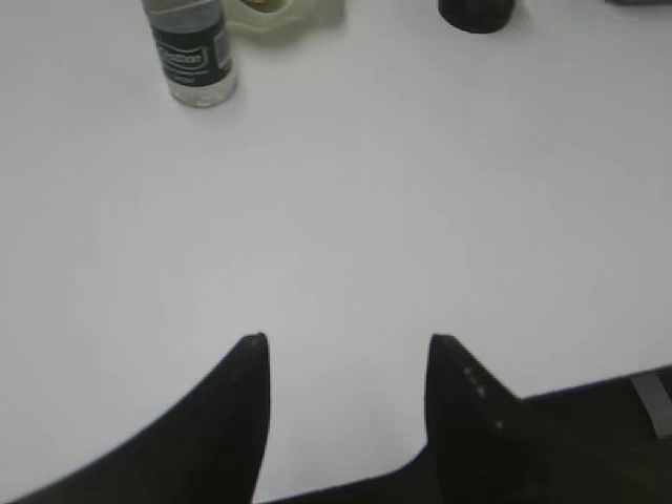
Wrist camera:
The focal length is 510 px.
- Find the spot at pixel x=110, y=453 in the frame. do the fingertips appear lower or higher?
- Higher.
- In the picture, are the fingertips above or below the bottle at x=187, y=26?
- Below.
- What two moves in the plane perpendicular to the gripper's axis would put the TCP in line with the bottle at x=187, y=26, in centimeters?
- Left by 12 cm, up by 8 cm.
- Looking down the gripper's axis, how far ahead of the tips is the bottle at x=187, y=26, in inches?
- Approximately 13 in.
